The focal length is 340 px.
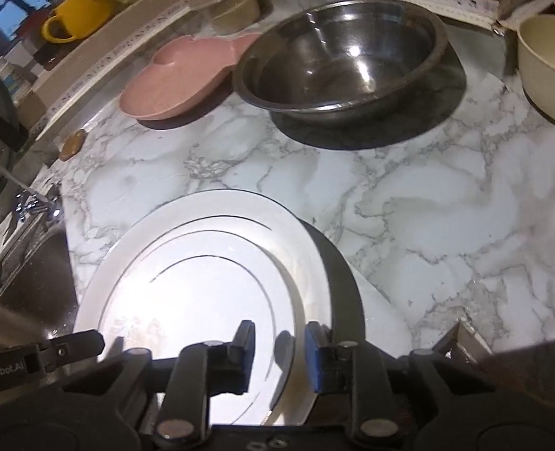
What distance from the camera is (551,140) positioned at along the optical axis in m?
0.198

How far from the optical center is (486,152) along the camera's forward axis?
0.705ft

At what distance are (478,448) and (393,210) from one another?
0.618 feet

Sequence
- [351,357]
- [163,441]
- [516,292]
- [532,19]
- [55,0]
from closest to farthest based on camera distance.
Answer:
1. [163,441]
2. [351,357]
3. [516,292]
4. [532,19]
5. [55,0]

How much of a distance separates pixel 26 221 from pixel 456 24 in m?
0.628

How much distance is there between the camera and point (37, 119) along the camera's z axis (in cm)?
46.5

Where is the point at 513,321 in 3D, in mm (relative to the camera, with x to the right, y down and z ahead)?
(131, 51, 154)

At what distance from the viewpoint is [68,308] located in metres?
0.513

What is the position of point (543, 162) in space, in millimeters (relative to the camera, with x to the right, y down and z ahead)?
(190, -49, 193)

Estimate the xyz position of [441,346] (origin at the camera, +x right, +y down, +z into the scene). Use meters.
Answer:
(0.089, 0.064, 0.164)

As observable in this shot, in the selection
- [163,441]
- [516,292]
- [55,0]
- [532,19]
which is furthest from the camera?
[55,0]

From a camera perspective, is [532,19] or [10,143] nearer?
[532,19]

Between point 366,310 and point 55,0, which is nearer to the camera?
point 366,310

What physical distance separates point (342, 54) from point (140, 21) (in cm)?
37.1

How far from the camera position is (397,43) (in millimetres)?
280

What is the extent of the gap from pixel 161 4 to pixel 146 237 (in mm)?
453

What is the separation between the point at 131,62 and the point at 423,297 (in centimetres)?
55.6

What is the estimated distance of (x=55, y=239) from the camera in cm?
44.1

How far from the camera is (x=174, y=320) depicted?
20.1 centimetres

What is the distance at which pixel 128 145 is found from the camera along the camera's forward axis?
1.337 feet

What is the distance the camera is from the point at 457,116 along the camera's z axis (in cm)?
24.1

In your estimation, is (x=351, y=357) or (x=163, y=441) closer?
(x=163, y=441)
